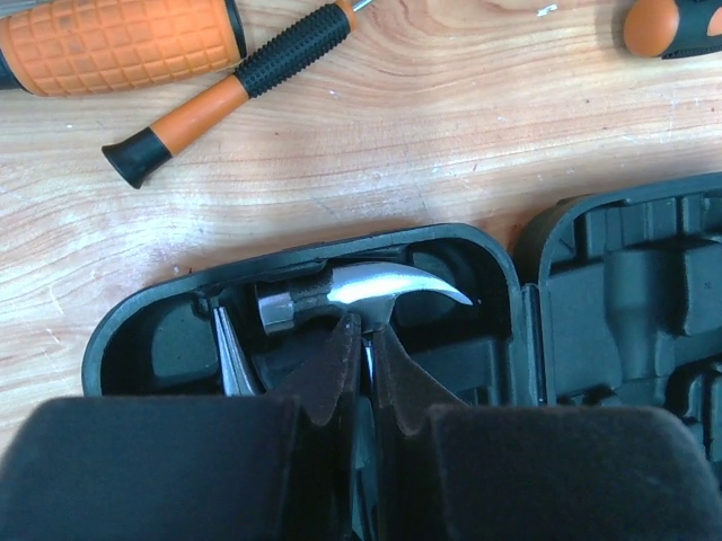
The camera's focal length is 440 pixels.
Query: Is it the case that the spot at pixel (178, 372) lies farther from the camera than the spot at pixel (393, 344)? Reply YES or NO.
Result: YES
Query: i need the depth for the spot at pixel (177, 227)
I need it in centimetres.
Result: 15.5
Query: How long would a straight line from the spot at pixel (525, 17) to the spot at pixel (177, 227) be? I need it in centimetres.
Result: 15.8
